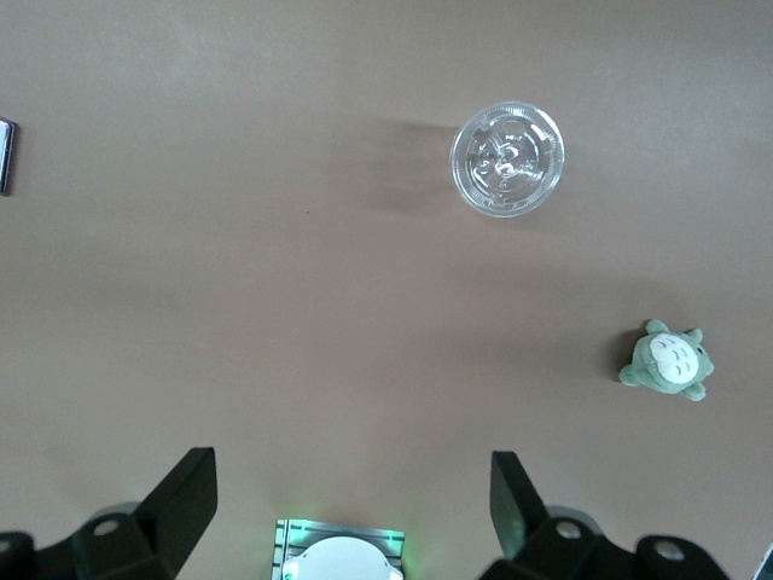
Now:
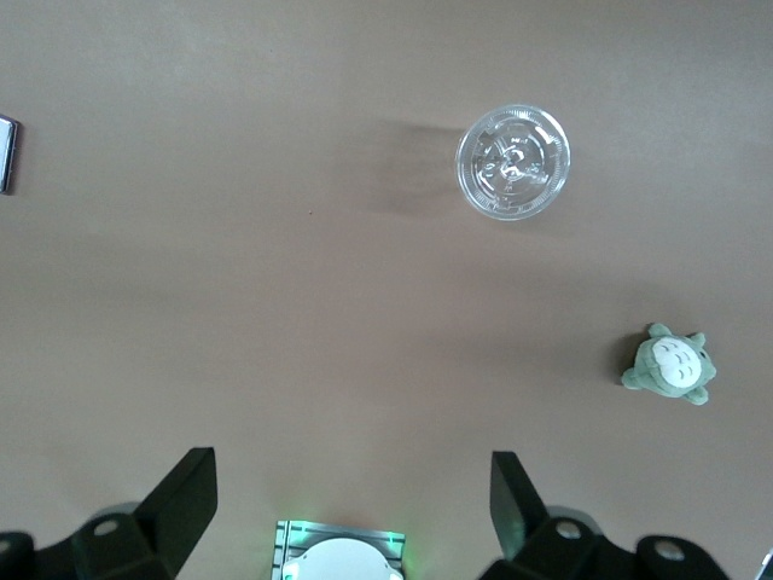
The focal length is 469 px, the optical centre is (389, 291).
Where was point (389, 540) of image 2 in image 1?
[389, 539]
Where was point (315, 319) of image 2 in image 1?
[313, 318]
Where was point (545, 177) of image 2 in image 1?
[539, 173]
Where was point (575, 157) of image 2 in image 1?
[570, 154]
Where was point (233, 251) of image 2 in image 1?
[231, 251]
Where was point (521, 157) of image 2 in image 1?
[515, 154]
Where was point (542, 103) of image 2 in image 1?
[537, 100]
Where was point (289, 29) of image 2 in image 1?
[284, 29]
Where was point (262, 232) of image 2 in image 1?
[259, 231]
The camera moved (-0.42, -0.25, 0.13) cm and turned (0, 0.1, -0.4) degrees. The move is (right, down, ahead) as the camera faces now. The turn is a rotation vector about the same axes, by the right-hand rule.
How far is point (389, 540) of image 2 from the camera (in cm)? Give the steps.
Same point in image 1: (389, 539)
Lens distortion: small
Corrected for the turn = (389, 539) rotated by (0, -0.1, 0.4) degrees = (386, 539)
Shift in x = 386 - 389 = -3 px, too small to triangulate
Depth ≈ 71.2 cm
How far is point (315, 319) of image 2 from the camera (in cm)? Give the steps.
Same point in image 1: (313, 318)
Lens distortion: small
Corrected for the turn = (313, 318) rotated by (0, -0.1, 0.4) degrees = (312, 317)
Shift in x = 312 - 315 = -3 px, too small to triangulate
Depth ≈ 59.8 cm
